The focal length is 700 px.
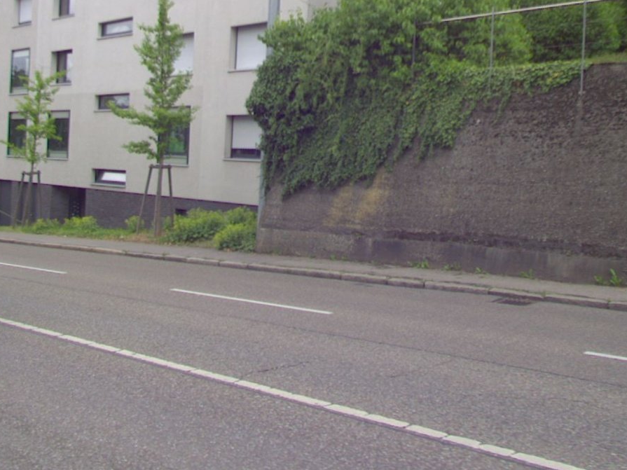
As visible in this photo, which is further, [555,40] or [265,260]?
[555,40]

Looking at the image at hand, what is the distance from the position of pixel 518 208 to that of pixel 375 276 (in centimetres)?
263

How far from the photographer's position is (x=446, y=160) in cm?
1272

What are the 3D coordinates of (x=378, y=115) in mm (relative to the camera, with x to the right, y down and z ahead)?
(1288, -2277, 13610)

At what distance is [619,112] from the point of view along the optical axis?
427 inches

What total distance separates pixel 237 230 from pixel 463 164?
19.3ft

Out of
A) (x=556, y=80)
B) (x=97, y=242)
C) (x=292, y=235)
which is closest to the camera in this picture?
(x=556, y=80)

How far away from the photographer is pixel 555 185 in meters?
11.4

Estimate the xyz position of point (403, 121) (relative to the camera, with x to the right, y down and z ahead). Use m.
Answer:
(1.73, -2.13, 13.38)

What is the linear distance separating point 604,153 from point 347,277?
456cm

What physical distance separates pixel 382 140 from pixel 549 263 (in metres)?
3.89

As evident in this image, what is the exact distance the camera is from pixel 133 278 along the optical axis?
1214 cm

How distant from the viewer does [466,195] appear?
40.7 feet

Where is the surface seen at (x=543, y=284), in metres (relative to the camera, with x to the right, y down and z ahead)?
(3.52, 0.72, 10.89)

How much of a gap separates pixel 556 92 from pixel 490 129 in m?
1.27

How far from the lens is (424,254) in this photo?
42.2ft

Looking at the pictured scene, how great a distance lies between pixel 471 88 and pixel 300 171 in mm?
4071

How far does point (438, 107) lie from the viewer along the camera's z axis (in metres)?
12.9

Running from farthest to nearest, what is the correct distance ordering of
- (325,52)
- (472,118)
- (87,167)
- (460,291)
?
1. (87,167)
2. (325,52)
3. (472,118)
4. (460,291)

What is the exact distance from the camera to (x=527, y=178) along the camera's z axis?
38.4 feet

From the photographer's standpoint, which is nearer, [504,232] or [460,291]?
[460,291]

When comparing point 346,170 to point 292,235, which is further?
point 292,235

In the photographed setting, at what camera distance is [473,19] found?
43.5ft
